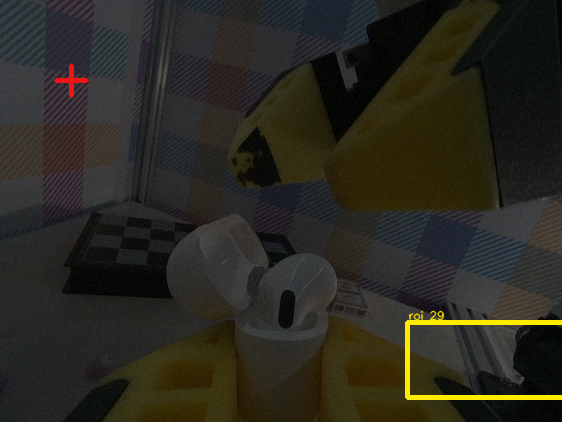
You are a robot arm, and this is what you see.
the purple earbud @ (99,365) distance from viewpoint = 13.3 inches.
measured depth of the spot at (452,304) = 27.3 inches.
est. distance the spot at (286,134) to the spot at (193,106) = 26.9 inches.
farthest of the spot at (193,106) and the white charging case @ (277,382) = The spot at (193,106).
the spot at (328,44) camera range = 26.1 inches.
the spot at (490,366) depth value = 20.8 inches.
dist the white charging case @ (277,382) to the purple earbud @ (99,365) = 13.4 inches.
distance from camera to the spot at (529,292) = 25.7 inches.
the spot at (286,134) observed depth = 6.0 inches.
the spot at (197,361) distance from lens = 2.7 inches.
